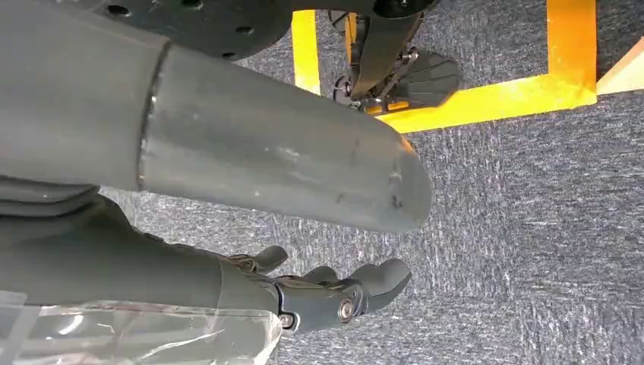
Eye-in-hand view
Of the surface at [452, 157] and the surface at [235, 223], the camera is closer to the surface at [452, 157].
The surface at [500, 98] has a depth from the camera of 55.3 centimeters.
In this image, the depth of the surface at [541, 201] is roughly 53.2 centimeters.
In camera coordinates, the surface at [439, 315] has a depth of 60.9 centimeters.
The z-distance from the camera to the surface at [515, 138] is 54.5 centimeters.
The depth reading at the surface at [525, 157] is 53.9 centimeters.
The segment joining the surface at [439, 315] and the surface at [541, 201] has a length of 26.8 centimeters.
